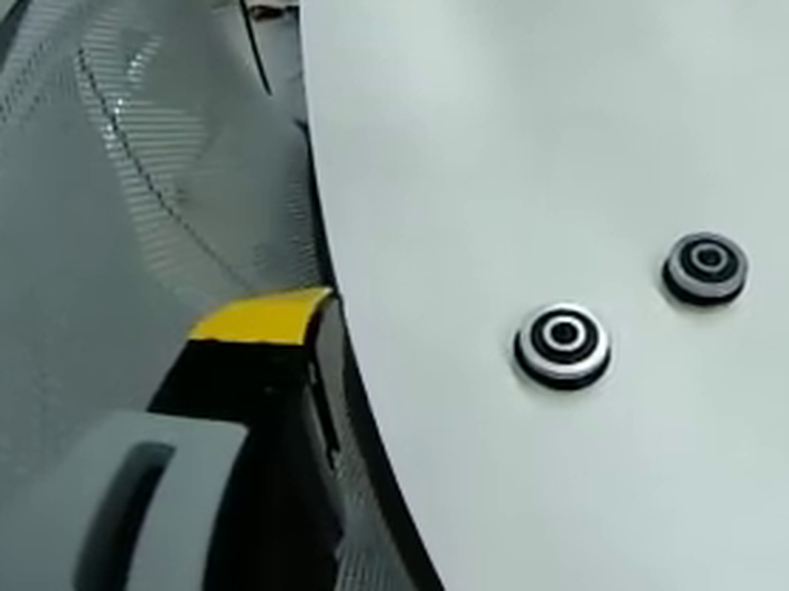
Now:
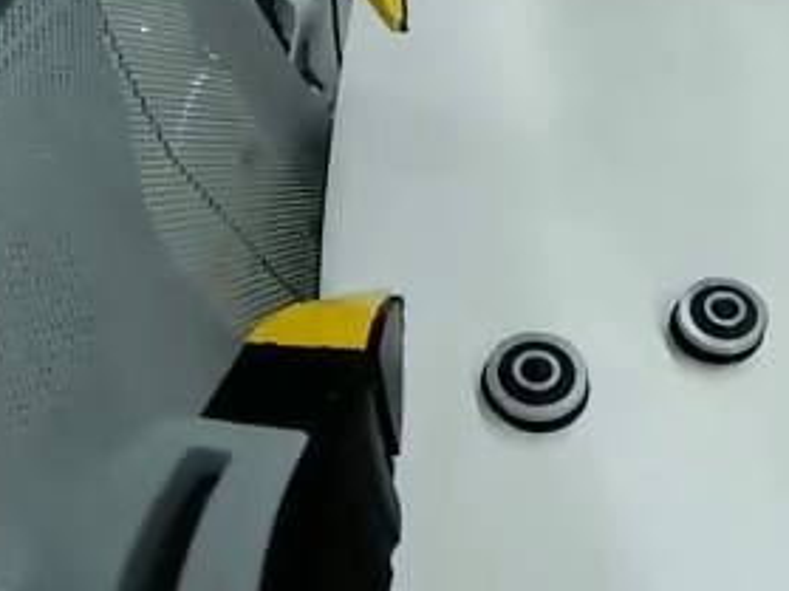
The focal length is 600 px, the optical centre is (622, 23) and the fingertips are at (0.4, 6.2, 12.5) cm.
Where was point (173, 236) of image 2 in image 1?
[168, 277]
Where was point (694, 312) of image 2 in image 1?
[683, 263]
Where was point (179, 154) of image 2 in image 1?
[171, 201]
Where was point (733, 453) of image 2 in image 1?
[743, 381]
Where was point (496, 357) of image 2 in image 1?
[526, 326]
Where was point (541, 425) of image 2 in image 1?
[573, 382]
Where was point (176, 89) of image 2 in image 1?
[168, 135]
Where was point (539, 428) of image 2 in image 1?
[571, 385]
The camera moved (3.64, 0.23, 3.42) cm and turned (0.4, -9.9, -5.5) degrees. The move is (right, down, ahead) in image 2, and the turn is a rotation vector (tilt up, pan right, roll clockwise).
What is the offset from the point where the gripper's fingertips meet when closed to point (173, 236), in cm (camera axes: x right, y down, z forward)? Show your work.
In image 1: (168, 277)
Lens distortion: too large to triangulate
Estimated depth ~ 20.8 cm
Right of the camera ~ -20.8 cm
Down from the camera ~ 9.9 cm
From the fingertips = (right, down, depth) - fingertips = (-20.8, 9.9, 20.8) - (0.4, 6.2, 12.5) = (-21.2, 3.7, 8.3) cm
Between the fingers? no
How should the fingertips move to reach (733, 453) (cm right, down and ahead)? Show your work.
In image 1: (743, 381)
Lens distortion: too large to triangulate
Estimated depth ~ 19.8 cm
Right of the camera ~ 4.6 cm
Down from the camera ~ 17.8 cm
From the fingertips = (right, down, depth) - fingertips = (4.6, 17.8, 19.8) - (0.4, 6.2, 12.5) = (4.2, 11.6, 7.3) cm
Between the fingers? no
